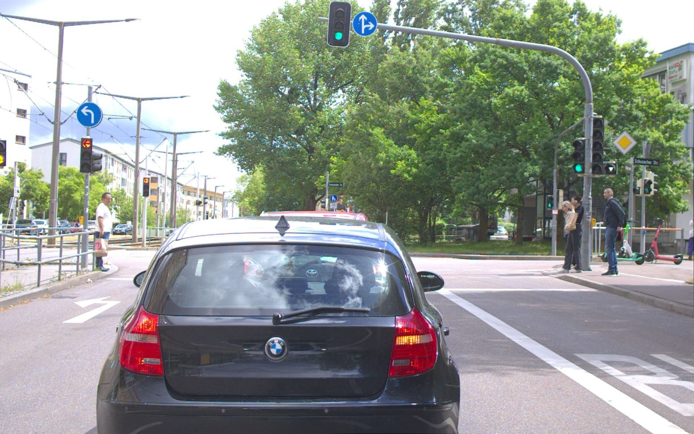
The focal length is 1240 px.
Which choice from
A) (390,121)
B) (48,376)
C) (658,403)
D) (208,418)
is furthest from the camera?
(390,121)

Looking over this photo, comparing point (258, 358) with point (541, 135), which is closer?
point (258, 358)

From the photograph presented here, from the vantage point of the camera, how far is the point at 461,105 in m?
65.5

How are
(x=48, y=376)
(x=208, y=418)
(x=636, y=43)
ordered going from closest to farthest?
(x=208, y=418) → (x=48, y=376) → (x=636, y=43)

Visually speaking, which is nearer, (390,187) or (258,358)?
(258,358)

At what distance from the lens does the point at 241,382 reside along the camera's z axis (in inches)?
208

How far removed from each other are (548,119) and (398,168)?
12.3 metres

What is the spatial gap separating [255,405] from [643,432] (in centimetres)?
399

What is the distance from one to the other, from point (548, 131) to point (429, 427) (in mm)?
51884

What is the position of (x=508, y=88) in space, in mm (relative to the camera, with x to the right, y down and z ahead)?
(7937, -5957, 59979)

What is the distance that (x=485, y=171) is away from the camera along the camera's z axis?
2577 inches

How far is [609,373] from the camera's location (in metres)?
11.5

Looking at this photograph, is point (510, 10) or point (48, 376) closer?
point (48, 376)

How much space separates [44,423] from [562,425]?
3.60 metres

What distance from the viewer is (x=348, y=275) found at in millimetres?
6771

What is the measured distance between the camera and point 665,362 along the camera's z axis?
1247 centimetres

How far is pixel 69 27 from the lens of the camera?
52844mm

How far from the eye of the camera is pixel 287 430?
523 centimetres

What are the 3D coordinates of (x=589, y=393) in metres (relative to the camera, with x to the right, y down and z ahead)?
(2.02, 1.48, 10.22)

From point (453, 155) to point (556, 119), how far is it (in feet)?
24.8

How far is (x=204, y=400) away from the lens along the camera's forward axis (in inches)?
209

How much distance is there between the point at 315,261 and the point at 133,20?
1934 inches

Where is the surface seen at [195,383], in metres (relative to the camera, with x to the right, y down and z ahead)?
(-0.65, 0.73, 5.34)
